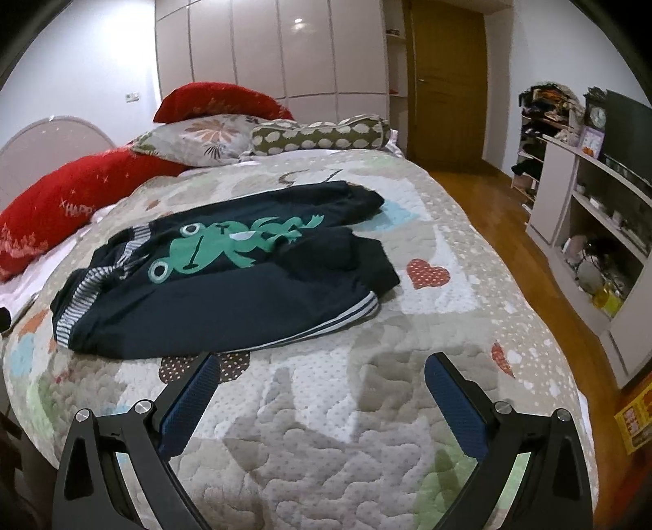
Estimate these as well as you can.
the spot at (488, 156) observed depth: 2203 millimetres
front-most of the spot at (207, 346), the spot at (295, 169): the spot at (207, 346)
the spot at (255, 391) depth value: 151 millimetres
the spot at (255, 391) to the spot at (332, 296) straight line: 92 millimetres
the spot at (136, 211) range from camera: 473 millimetres
